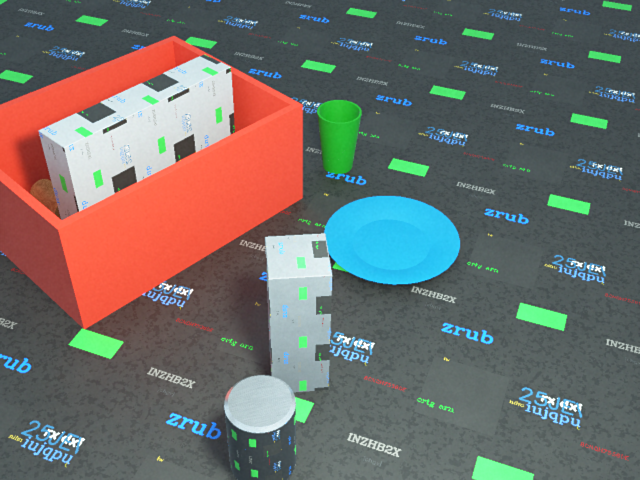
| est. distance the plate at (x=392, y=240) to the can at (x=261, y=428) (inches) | 18.0 |
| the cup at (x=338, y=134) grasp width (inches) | 2.3 |
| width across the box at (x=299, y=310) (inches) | 2.7 |
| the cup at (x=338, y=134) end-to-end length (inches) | 4.6 |
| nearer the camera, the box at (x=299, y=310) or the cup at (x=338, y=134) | box |
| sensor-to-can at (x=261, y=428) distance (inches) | 31.4 |
